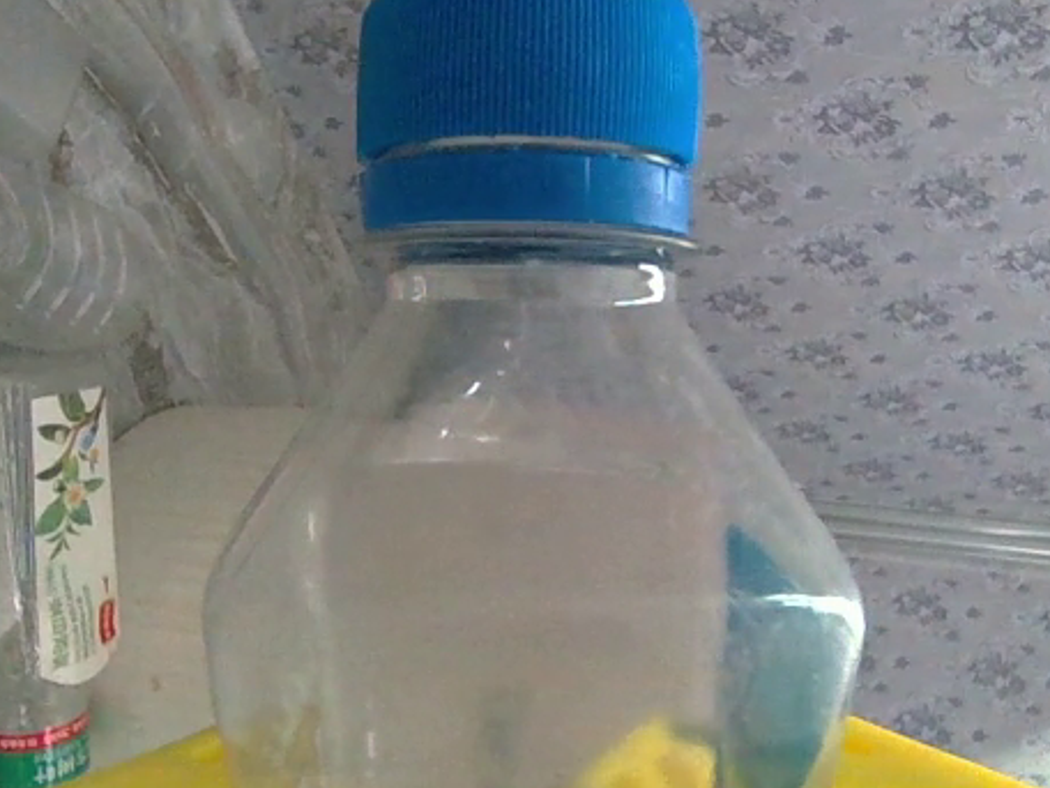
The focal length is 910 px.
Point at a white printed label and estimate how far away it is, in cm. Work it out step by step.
Location: (77, 607)
Opposite edges: (68, 391), (80, 684)
Apparent size = sqrt((80 - 68)^2 + (684 - 391)^2) = 293 px
Actual size ≈ 11.8 cm
Depth = focal length * actual size / apparent size = 910 * 11.8 / 293 = 36.6 cm
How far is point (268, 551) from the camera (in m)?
0.06
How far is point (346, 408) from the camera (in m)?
0.07
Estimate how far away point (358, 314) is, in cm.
72.6
